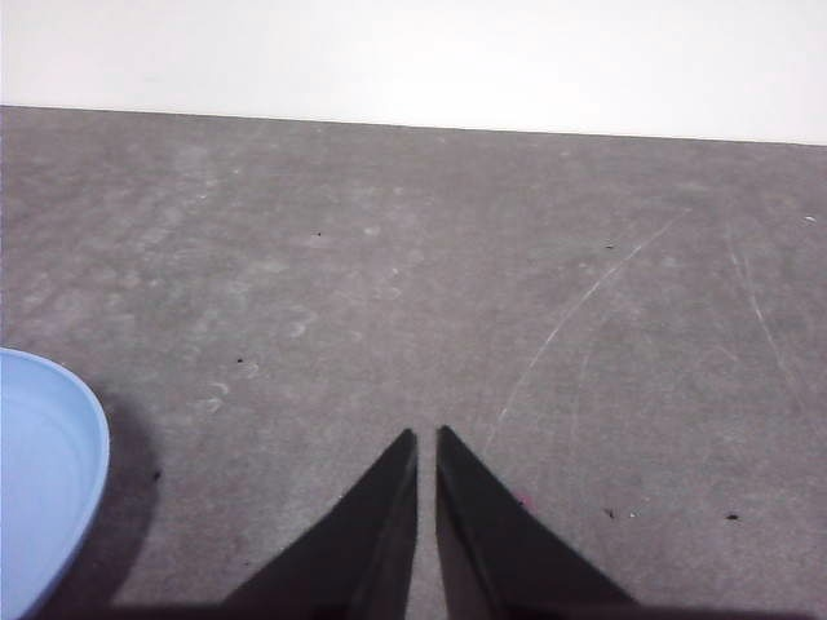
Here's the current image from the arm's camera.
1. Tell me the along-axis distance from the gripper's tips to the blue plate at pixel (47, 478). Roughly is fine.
Depth-wise, along the approach, the blue plate at pixel (47, 478) lies in front of the fingers by 10 cm.
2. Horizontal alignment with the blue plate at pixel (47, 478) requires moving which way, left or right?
For alignment with the blue plate at pixel (47, 478), the direction of travel is left.
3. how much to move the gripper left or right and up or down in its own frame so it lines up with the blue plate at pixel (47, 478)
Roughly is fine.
To center the blue plate at pixel (47, 478) on the tool axis, the gripper moves 16 cm left and 9 cm down.
